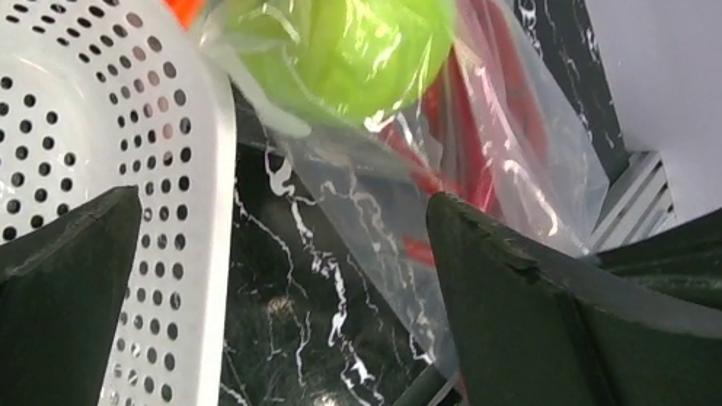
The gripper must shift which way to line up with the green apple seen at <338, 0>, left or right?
Hmm, right.

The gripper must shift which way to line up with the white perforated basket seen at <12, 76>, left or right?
Hmm, left.

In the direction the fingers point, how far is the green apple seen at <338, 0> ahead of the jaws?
The green apple seen at <338, 0> is 57 millimeters ahead.

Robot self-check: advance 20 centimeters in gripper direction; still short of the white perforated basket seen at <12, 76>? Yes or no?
no

